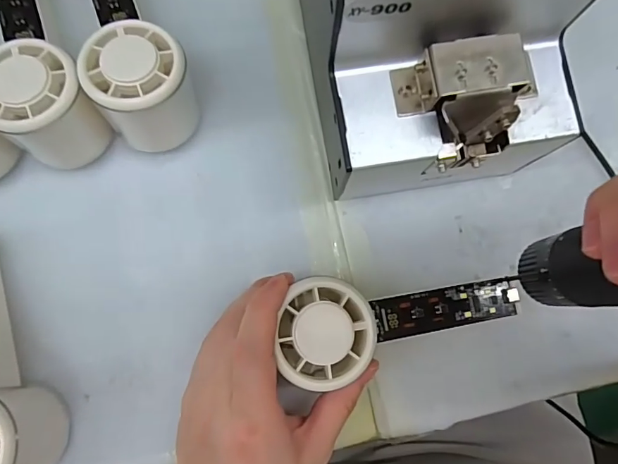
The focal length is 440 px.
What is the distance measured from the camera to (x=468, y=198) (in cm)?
29.6

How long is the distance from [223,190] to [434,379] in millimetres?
185

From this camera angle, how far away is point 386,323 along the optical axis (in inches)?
9.76

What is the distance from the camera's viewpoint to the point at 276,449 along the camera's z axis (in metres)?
0.21

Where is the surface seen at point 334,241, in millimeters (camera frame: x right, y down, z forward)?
(17, 7, 289)

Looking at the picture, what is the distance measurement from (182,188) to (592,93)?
29.3cm

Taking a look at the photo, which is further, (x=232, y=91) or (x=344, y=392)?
(x=232, y=91)

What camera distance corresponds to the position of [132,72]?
24.0 cm

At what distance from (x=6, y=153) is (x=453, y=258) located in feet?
0.96

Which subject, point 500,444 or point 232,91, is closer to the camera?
point 232,91

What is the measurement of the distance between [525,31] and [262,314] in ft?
0.66

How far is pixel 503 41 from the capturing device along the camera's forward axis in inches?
8.04

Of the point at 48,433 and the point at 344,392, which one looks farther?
the point at 48,433

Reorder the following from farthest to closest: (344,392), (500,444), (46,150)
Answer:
(500,444), (46,150), (344,392)

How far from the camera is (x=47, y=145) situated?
0.27 m

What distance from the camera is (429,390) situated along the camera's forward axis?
0.28 m

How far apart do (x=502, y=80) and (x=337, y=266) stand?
14.3 cm

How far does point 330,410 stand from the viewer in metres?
0.24

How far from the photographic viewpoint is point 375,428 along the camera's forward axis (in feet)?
0.91

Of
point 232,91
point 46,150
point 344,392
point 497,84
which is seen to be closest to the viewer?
point 497,84

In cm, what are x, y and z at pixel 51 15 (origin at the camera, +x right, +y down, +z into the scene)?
(-17.5, -14.8, 30.5)

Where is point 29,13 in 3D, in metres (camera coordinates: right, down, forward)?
(-0.171, -0.134, 0.274)

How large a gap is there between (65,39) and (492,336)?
346mm
